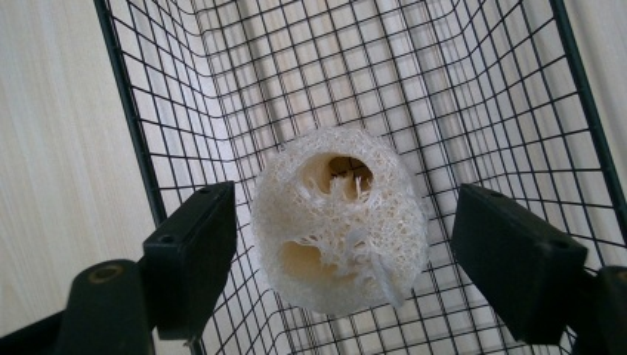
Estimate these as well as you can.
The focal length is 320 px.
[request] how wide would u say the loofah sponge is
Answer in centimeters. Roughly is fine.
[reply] 4 cm
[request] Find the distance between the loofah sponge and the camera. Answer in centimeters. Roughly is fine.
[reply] 8 cm
